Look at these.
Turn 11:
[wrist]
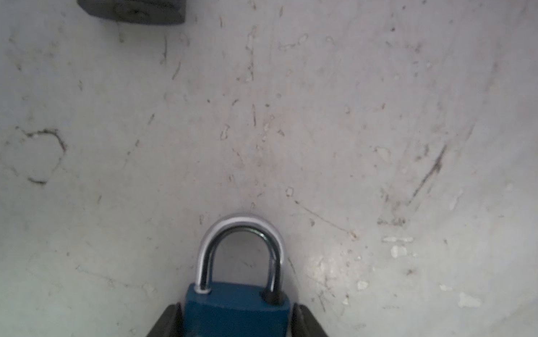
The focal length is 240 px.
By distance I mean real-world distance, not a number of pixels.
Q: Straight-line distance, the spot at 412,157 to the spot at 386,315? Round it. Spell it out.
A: six centimetres
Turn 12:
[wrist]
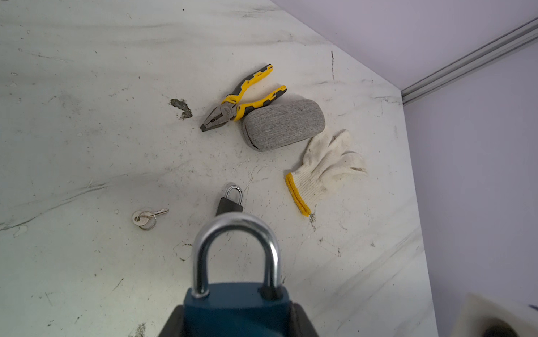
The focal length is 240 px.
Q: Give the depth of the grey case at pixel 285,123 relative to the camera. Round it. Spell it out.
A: thirty-seven centimetres
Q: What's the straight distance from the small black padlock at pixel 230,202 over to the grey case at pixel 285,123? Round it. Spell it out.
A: fourteen centimetres
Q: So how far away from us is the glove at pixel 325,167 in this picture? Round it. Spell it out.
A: forty-four centimetres
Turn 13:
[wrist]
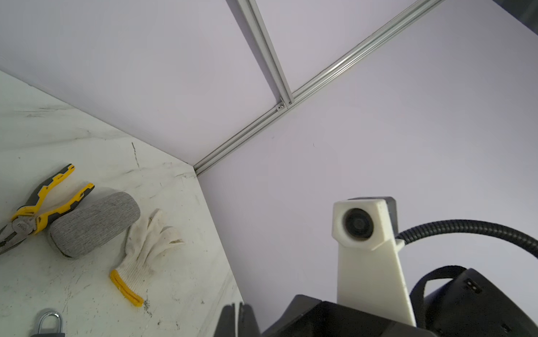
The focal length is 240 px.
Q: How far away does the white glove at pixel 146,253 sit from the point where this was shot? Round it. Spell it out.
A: forty centimetres
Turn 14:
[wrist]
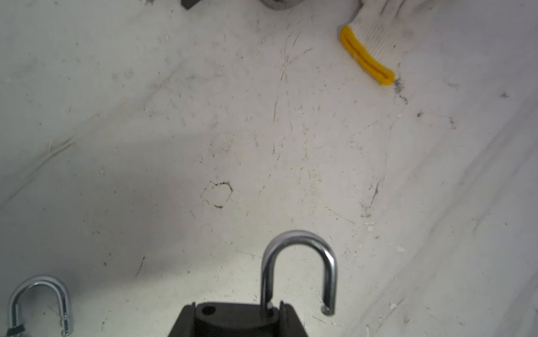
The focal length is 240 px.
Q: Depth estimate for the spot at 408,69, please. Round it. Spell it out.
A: twenty-eight centimetres
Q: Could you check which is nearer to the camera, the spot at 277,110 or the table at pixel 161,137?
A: the table at pixel 161,137
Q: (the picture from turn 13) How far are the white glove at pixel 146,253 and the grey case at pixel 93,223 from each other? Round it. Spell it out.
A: twelve centimetres
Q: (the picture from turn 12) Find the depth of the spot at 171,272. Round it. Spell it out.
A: twenty-five centimetres
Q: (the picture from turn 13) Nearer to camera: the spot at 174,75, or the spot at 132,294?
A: the spot at 132,294
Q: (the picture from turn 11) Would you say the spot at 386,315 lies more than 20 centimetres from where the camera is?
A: no
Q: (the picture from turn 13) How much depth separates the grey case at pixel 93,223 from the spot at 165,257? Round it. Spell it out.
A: fifteen centimetres
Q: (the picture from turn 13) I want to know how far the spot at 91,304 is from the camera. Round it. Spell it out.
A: twenty-nine centimetres
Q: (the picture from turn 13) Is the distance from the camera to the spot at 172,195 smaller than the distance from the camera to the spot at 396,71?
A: yes
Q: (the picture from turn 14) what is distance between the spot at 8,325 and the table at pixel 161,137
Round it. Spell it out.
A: fourteen centimetres
